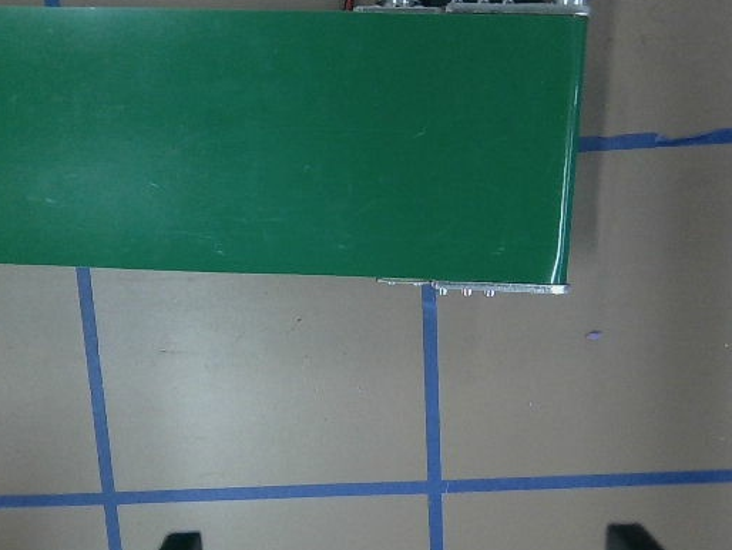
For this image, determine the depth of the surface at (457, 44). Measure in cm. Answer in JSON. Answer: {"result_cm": 37.4}
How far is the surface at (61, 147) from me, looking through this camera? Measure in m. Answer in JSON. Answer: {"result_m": 0.386}
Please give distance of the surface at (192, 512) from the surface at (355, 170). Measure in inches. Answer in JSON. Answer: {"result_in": 11.5}
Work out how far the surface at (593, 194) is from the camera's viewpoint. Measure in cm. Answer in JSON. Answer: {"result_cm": 45.4}
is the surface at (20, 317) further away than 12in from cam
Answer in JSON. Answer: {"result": true}
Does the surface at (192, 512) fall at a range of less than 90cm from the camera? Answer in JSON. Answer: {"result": true}
